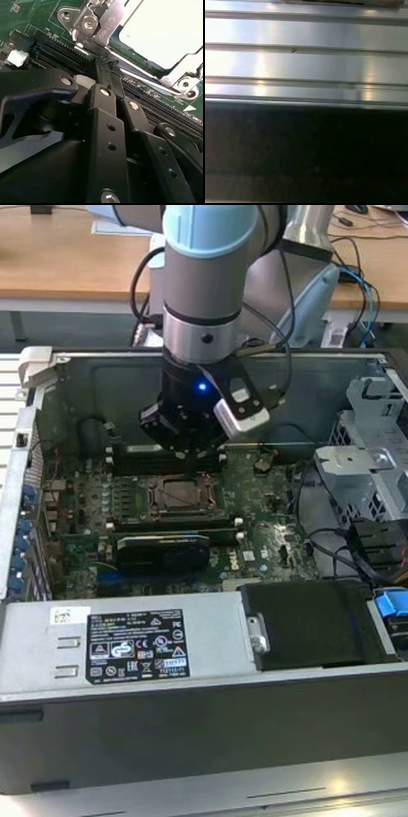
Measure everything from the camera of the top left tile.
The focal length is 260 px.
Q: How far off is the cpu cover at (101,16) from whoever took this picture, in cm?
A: 13.6
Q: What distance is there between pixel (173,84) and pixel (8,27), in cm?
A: 10.3
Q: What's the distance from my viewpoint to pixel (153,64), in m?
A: 0.156
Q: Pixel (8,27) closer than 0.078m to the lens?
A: no
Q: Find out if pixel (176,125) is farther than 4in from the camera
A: yes
